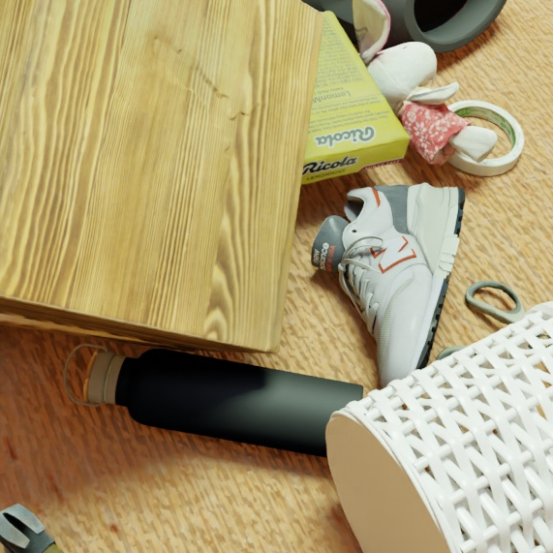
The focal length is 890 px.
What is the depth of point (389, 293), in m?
0.74
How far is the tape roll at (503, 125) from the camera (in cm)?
93.7
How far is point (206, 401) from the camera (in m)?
0.67
